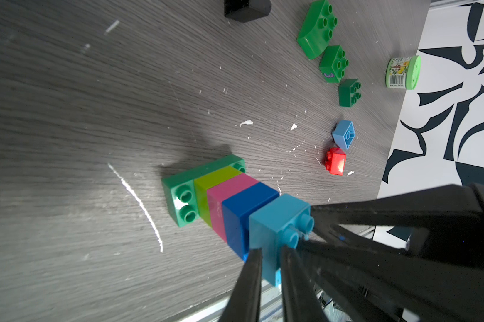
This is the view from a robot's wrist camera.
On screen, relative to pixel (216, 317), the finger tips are higher.
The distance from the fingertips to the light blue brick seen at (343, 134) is 24.8 cm.
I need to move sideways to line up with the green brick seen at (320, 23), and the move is 5.4 cm right.
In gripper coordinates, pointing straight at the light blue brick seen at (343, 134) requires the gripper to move down.
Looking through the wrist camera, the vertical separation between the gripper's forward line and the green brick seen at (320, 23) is 10.5 cm up.
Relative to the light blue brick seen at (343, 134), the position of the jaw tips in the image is lower.
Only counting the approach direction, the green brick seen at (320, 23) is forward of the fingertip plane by 17.9 cm.
